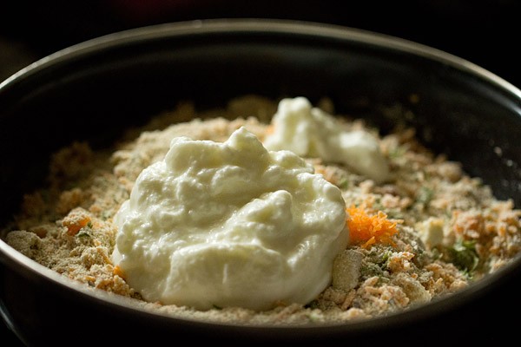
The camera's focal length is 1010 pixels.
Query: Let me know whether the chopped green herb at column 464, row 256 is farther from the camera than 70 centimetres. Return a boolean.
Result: False
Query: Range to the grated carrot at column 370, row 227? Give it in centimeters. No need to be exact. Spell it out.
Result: Thirty-six centimetres.
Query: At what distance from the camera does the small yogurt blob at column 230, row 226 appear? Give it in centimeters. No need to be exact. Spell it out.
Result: Thirty-five centimetres.
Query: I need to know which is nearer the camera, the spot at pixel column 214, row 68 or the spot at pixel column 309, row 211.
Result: The spot at pixel column 309, row 211.
